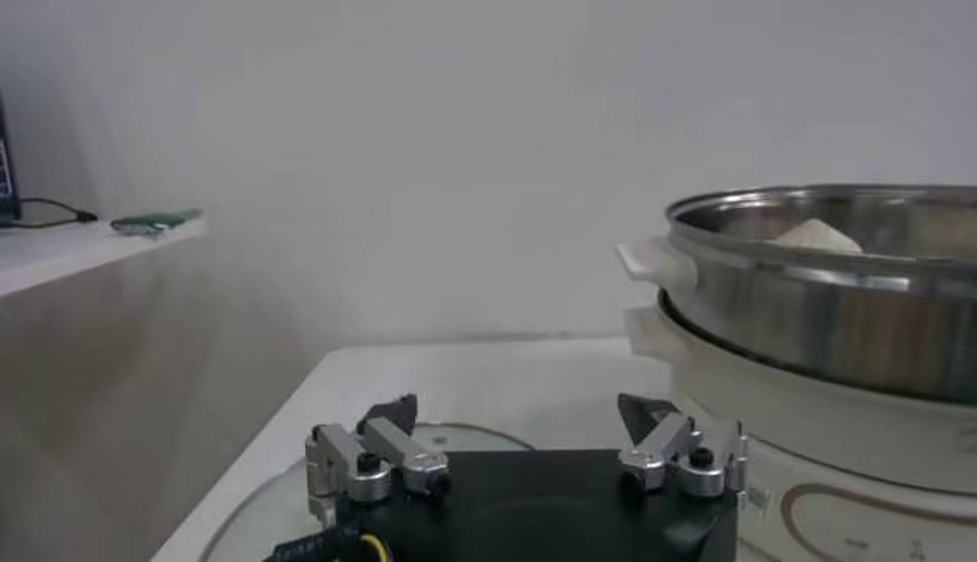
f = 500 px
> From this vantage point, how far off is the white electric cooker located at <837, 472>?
~0.28 m
